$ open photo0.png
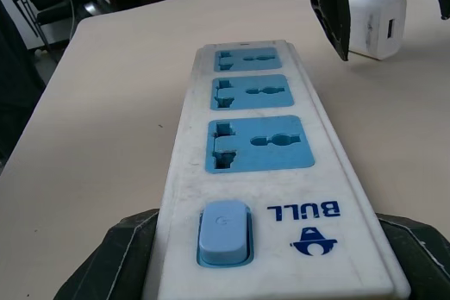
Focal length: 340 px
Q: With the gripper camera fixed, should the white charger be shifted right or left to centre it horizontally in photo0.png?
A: Left
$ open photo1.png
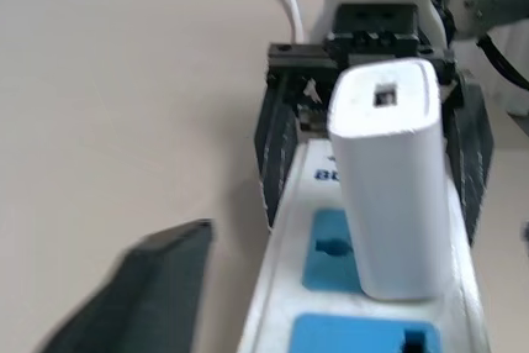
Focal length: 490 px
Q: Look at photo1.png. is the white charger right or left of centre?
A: Right
